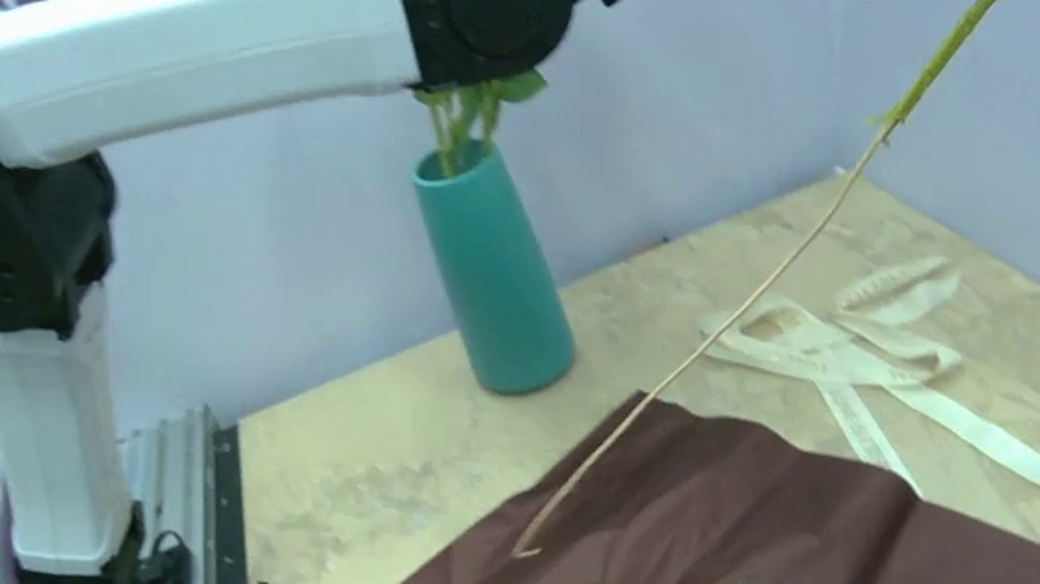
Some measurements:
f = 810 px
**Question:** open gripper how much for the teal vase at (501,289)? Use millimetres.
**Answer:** 84 millimetres

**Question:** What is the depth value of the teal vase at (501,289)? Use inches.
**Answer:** 26.5 inches

